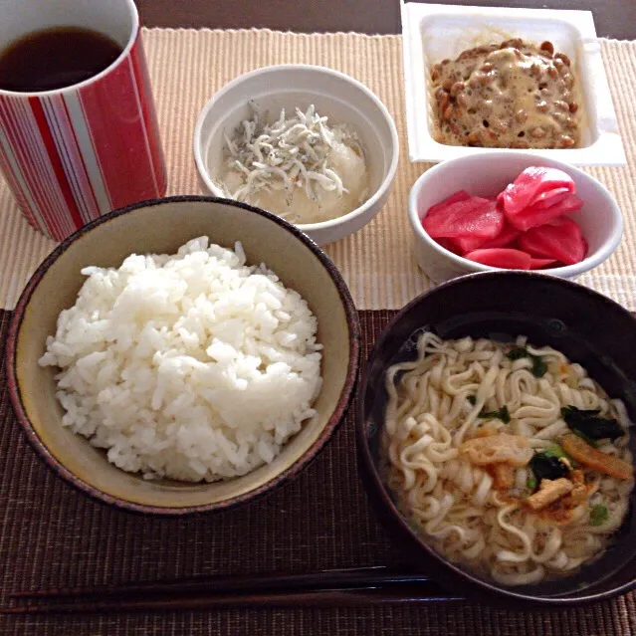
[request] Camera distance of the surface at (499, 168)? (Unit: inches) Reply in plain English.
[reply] That's 19.0 inches.
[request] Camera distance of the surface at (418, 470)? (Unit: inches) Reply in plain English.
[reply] That's 15.7 inches.
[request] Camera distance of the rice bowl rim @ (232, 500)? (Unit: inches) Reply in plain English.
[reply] That's 13.9 inches.
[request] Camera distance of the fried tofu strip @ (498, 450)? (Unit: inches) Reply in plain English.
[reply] That's 15.6 inches.
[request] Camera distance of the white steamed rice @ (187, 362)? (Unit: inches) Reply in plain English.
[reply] That's 14.8 inches.
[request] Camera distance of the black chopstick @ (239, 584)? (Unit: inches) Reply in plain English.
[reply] That's 15.1 inches.
